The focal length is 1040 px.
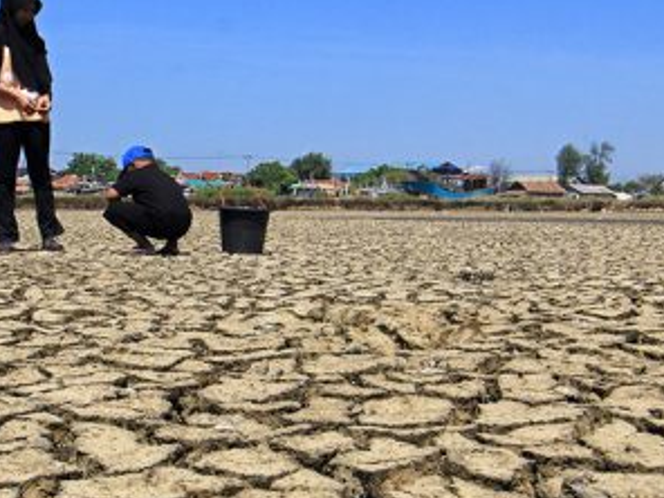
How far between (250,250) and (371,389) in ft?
14.1

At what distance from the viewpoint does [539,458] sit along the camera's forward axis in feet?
6.73

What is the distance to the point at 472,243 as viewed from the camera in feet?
28.8

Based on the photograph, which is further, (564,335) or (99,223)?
(99,223)

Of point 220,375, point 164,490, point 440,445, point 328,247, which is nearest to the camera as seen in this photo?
point 164,490

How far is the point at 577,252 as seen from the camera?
763 cm

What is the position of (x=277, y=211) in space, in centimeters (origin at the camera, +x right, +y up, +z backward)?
(-104, 68, -1969)

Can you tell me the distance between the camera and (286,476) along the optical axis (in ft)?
6.31

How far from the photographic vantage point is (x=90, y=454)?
204cm

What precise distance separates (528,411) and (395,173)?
3019 inches

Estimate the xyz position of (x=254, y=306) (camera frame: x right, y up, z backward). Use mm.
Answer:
(-312, -232, -4170)

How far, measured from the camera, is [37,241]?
8.58m

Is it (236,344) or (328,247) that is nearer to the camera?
(236,344)

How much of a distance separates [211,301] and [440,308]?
94cm

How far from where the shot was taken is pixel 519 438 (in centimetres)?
220

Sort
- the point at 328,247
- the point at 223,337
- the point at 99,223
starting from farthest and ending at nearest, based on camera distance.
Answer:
1. the point at 99,223
2. the point at 328,247
3. the point at 223,337

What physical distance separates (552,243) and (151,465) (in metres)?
7.17

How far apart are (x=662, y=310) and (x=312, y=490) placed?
2.70 meters

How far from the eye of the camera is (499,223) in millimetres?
14054

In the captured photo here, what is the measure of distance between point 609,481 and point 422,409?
24.1 inches

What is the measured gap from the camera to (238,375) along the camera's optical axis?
2.83 meters

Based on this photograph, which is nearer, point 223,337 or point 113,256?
point 223,337

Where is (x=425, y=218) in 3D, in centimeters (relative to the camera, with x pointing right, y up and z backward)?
(142, 45, -1632)
